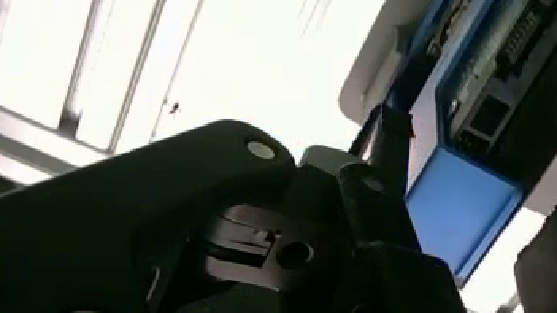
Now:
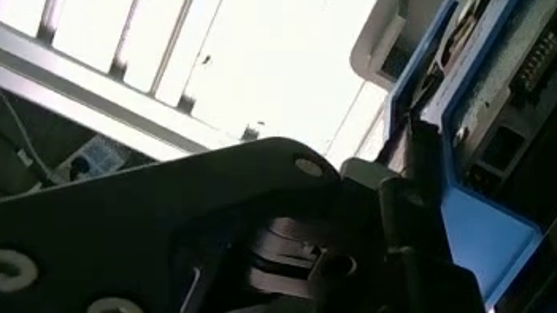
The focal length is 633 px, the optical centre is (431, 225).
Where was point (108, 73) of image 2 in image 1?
[58, 129]
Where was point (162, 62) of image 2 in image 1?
[121, 113]
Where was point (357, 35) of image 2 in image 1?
[347, 74]
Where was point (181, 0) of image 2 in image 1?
[139, 39]
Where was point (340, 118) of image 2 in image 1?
hidden
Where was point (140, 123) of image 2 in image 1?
hidden
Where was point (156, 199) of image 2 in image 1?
on the gripper
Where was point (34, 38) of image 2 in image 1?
out of view
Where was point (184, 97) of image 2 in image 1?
hidden
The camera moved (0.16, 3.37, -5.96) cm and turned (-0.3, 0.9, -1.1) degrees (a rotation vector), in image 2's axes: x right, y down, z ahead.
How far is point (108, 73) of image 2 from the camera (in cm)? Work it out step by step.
Same point in image 1: (58, 129)
Lens distortion: too large to triangulate
Depth ≈ 35.1 cm
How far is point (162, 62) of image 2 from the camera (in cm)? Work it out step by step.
Same point in image 1: (121, 113)
Lens distortion: small
Without the rotation = (121, 113) rotated by (0.3, -0.9, 1.1) degrees = (111, 103)
Disparity in x = 111 − 162 = -51 px
Pixels from centre = 111 − 431 = -320 px
Depth = (focal length × move right − pixels from centre × move ahead) / disparity = (633 × 0.16 − (-320) × (-5.96)) / (-51) = (101.28 − 1907.2) / (-51) = -1805.92 / (-51) = 35.4 cm
